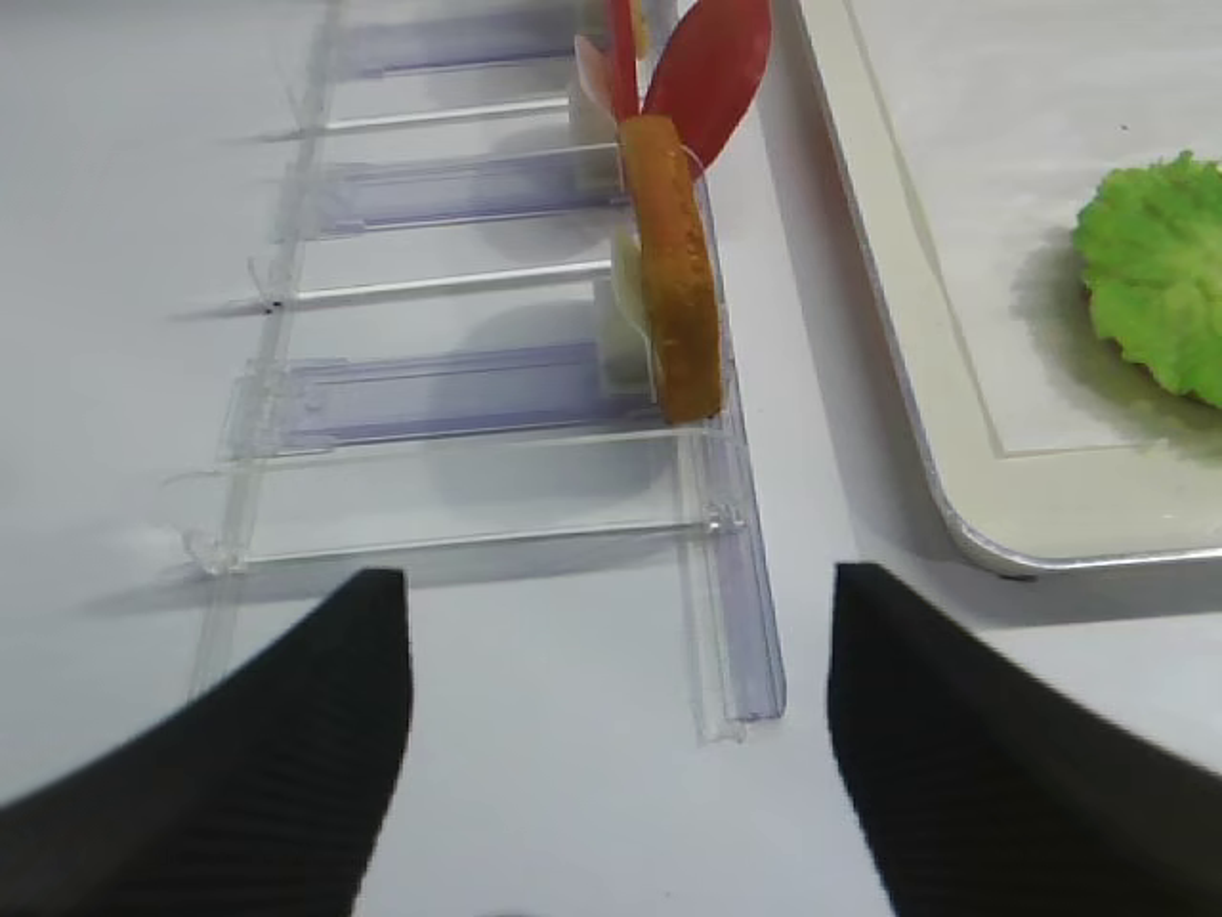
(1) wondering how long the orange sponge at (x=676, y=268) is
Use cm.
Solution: 9
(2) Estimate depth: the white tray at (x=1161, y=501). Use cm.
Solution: 30
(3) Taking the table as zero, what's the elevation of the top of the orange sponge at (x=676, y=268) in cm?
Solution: 10
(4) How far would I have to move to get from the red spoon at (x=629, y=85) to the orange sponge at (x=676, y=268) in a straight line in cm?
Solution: 13
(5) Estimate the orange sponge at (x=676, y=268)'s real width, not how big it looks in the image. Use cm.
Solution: 2
